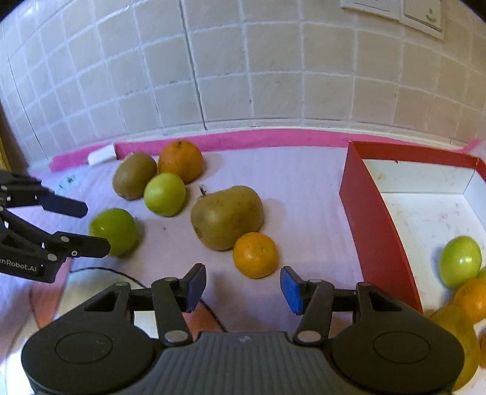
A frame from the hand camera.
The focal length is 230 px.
Q: What is the direct line distance between the red box located at (375,218) and the small orange located at (255,254)?
A: approx. 9.6cm
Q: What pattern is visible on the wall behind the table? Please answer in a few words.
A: A grid of rectangular tiles
Q: What's the grasp width for the small orange located at (255,254)?
A: approx. 3.6cm
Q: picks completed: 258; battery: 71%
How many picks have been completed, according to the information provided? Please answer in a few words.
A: 258 picks
Q: Report the depth value at the small orange located at (255,254).
A: approx. 17.5cm
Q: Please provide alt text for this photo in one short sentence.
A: Assorted round fruit lies on a table beside an open red box, with a black game controller in the foreground.
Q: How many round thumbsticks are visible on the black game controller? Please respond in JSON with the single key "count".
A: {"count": 2}
